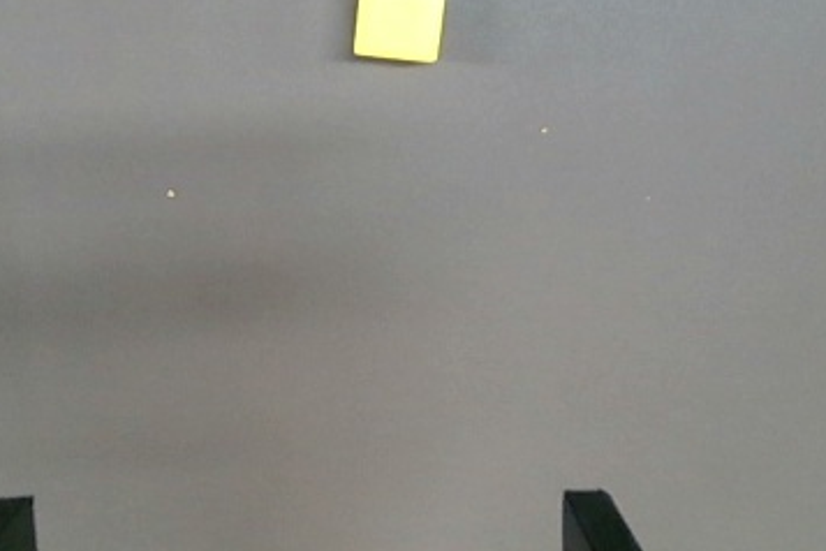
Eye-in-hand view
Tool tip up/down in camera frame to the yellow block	Up
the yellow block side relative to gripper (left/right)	Right
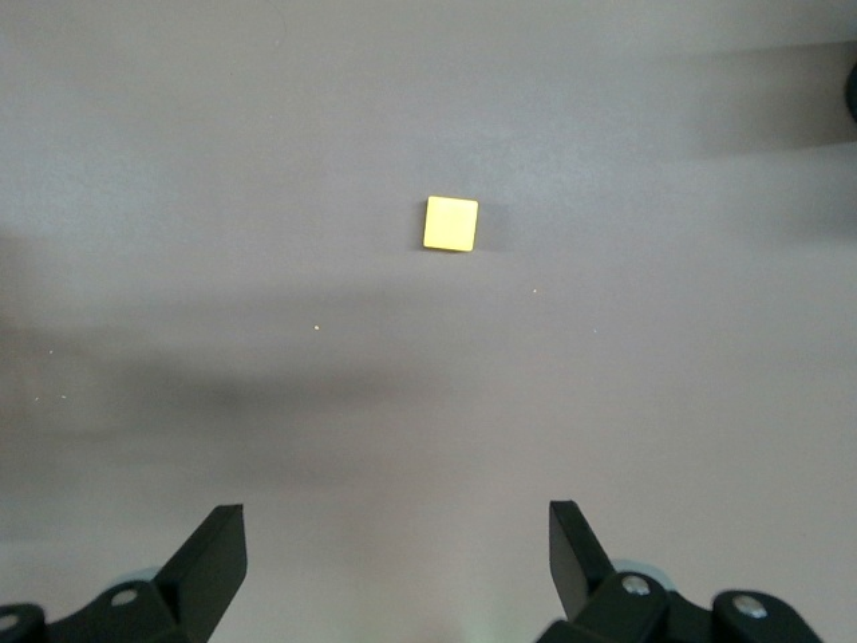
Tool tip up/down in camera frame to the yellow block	Up
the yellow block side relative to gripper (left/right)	Right
